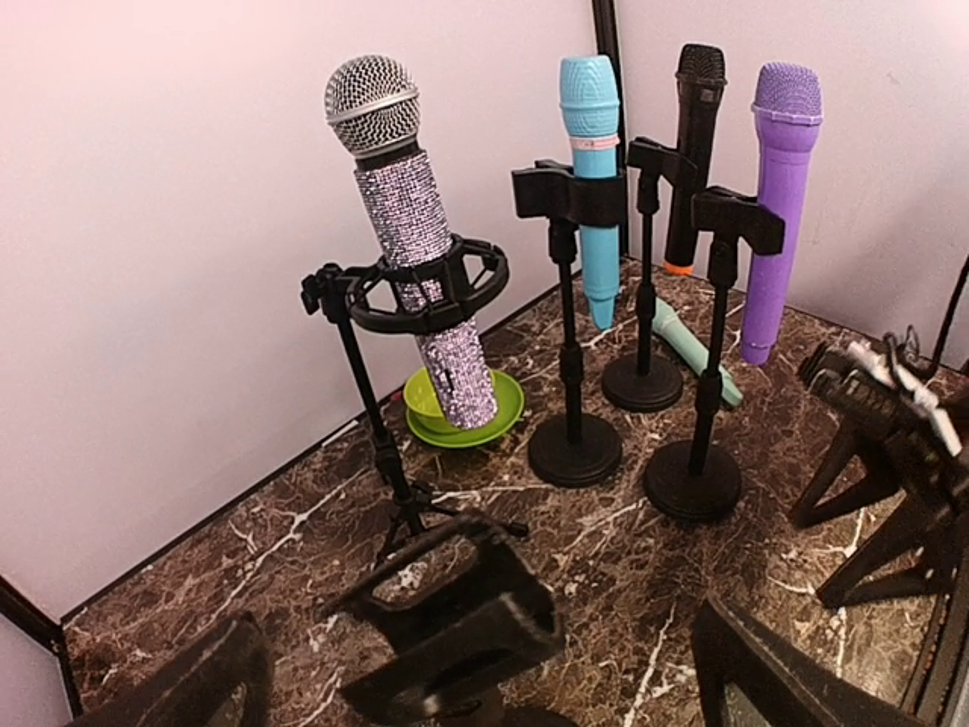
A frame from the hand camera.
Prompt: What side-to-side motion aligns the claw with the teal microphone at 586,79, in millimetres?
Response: Right by 76 mm.

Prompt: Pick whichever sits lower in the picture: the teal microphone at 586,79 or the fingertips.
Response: The fingertips.

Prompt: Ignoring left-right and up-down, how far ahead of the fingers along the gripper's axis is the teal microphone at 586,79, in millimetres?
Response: About 315 mm.

